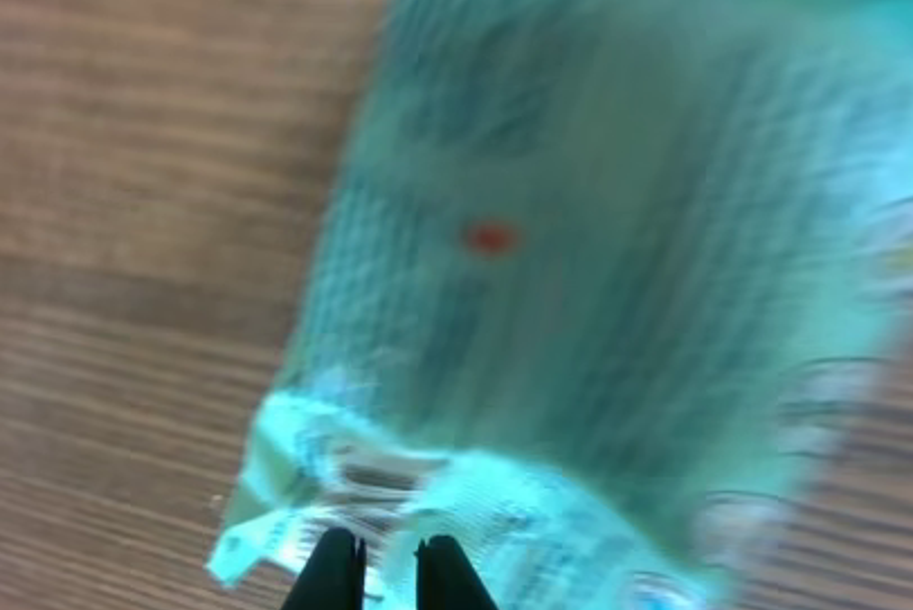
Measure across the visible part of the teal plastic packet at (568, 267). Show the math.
Real size ≈ 8.9 cm
Edge pixels: (333, 191), (880, 369)
Size in the image = √((880 - 333)² + (369 - 191)²) = 575 px
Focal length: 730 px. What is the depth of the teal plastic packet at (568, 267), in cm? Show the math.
Distance from the camera = focal length × real size / size in the image = 730 × 8.9 / 575 = 11.3 cm
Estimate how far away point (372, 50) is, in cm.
11.4
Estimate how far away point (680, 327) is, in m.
0.110
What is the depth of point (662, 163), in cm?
10.4
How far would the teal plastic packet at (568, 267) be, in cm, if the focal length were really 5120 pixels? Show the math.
Distance from the camera = focal length × real size / size in the image = 5120 × 8.9 / 575 = 79.2 cm
